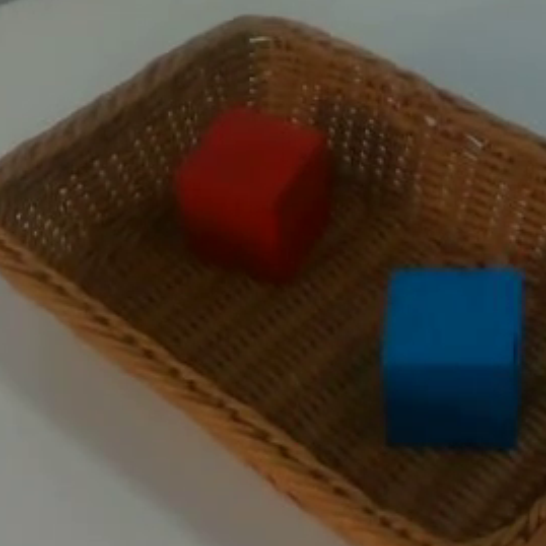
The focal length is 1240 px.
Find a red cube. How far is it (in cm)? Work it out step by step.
Pixel: (254, 185)
Opposite edges: (228, 266), (278, 118)
Apparent span = √((278 − 228)² + (266 − 118)²) = 156 px
Actual span ≈ 6.8 cm
Depth = focal length × actual span ÷ apparent span = 1240 × 6.8 ÷ 156 = 54.1 cm
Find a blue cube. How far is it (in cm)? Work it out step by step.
Pixel: (453, 325)
Opposite edges: (452, 270), (452, 445)
Apparent span = 445 − 270 = 175 px
Actual span ≈ 6.7 cm
Depth = focal length × actual span ÷ apparent span = 1240 × 6.7 ÷ 175 = 47.5 cm
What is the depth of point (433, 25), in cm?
69.3
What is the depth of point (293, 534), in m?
0.480
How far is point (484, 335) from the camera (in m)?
0.455
